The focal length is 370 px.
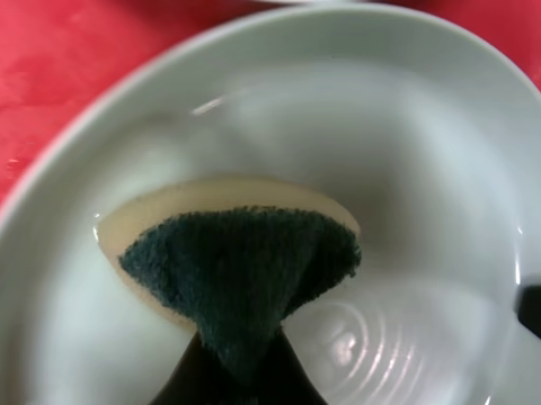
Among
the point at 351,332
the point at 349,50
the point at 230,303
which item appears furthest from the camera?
the point at 351,332

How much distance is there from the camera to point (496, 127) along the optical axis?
4.78 inches

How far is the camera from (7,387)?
3.09 inches

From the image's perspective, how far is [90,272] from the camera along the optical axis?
82 millimetres

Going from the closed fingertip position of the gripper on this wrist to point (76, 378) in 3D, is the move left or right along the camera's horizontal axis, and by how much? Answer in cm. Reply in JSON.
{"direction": "left", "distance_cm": 3.8}

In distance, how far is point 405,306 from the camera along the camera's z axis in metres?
0.125

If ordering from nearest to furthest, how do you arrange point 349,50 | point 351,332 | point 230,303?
point 230,303 → point 349,50 → point 351,332

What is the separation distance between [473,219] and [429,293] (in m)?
0.029

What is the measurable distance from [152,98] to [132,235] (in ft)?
0.102

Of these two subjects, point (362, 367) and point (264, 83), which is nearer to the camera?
point (264, 83)

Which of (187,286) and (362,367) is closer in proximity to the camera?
(187,286)

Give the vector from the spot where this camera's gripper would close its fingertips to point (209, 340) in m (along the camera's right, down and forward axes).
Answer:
(-0.004, -0.006, -0.021)

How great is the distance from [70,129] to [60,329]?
0.046 m

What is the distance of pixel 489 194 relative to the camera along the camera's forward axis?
0.424 ft

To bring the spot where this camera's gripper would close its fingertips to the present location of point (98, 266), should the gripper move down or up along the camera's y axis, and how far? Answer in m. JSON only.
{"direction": "up", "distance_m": 0.019}

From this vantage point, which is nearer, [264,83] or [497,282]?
[264,83]

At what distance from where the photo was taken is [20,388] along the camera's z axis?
0.080 metres

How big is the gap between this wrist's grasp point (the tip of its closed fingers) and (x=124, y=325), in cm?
2.9

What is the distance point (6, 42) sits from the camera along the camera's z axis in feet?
0.229

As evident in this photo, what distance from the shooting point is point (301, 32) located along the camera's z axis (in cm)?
8.9

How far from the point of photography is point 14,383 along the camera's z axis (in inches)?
3.10

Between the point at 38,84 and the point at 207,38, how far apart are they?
38mm

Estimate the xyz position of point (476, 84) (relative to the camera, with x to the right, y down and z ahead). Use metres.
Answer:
(0.061, -0.035, 0.114)

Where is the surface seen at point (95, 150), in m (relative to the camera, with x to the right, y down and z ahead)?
(-0.038, -0.012, 0.077)

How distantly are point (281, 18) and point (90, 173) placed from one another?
5.7 cm

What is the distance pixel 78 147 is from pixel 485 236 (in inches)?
5.16

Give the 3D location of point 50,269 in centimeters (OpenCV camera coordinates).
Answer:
(-5.0, 1.5, 7.8)
